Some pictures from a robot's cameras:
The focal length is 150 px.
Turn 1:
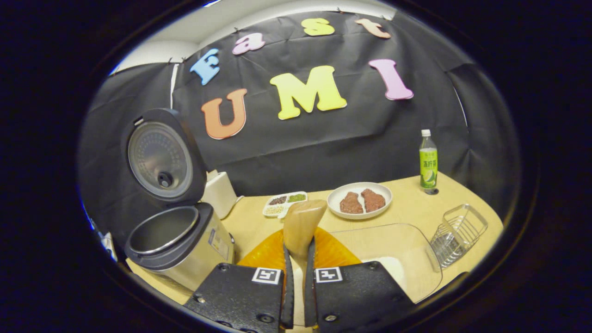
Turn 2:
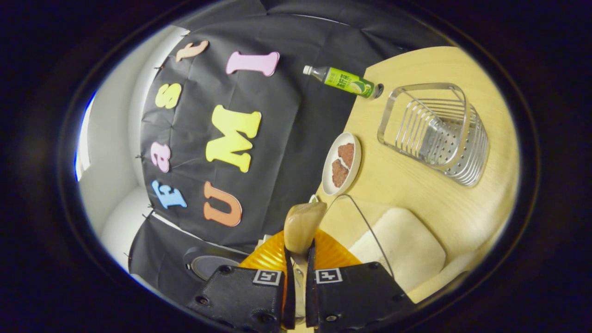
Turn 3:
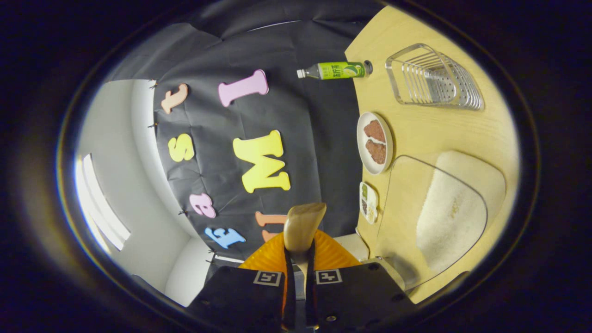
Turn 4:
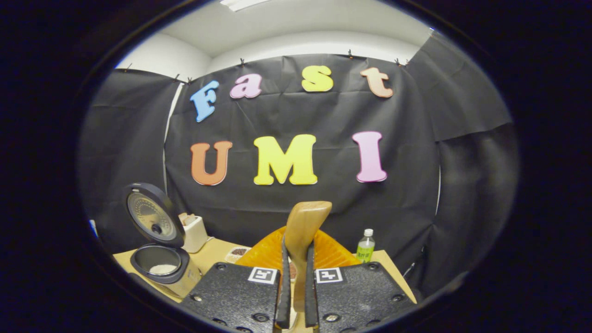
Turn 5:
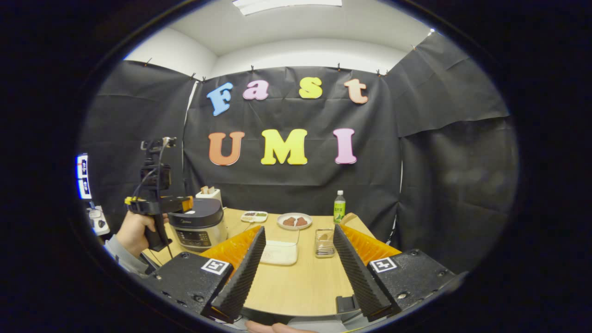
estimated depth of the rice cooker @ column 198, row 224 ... 15.5 inches
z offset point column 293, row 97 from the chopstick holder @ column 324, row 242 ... 24.6 inches
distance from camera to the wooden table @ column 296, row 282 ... 13.2 inches
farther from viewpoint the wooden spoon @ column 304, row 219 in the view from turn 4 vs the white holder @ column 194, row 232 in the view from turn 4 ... The white holder
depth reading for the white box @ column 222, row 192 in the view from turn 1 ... 22.2 inches
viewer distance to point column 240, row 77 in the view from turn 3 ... 24.7 inches
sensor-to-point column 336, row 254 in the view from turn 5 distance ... 19.5 inches
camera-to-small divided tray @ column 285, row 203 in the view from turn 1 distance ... 21.8 inches
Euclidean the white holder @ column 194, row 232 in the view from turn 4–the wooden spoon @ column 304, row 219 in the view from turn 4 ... 29.9 inches
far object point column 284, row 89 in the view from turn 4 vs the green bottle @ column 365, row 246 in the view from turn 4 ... Point column 284, row 89 in the view from turn 4
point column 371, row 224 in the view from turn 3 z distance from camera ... 22.4 inches
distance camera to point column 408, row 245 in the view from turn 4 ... 25.4 inches
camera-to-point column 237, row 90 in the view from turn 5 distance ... 43.5 inches
